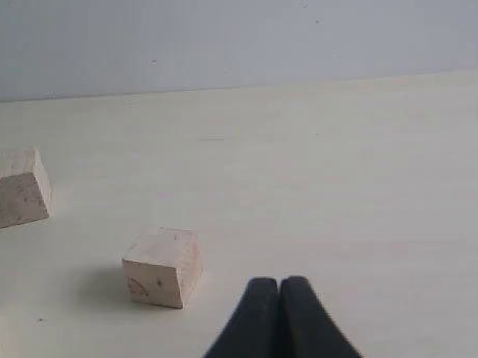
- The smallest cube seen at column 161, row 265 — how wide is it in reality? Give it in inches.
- Somewhere near 2.3 inches.
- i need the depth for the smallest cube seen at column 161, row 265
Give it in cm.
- It's 34.5 centimeters away.
